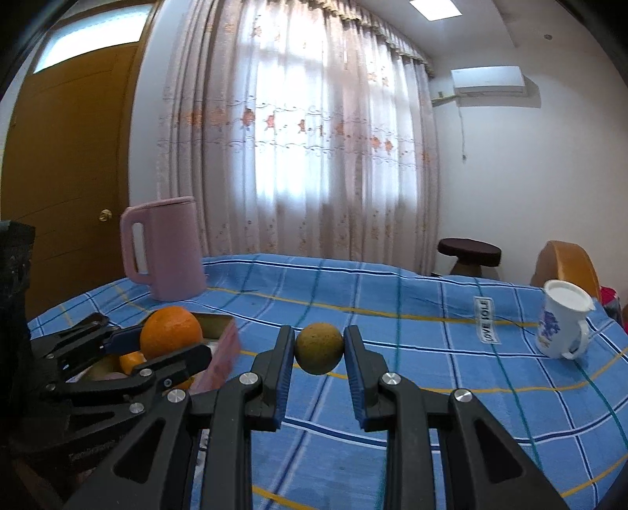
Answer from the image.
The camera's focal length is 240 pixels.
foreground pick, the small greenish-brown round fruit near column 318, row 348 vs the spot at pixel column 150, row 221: The small greenish-brown round fruit near column 318, row 348
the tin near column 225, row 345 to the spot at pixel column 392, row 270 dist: 0.317 m
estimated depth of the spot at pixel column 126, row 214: 0.358 m
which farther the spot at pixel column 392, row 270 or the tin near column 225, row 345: The spot at pixel column 392, row 270
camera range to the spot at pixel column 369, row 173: 1.583 m
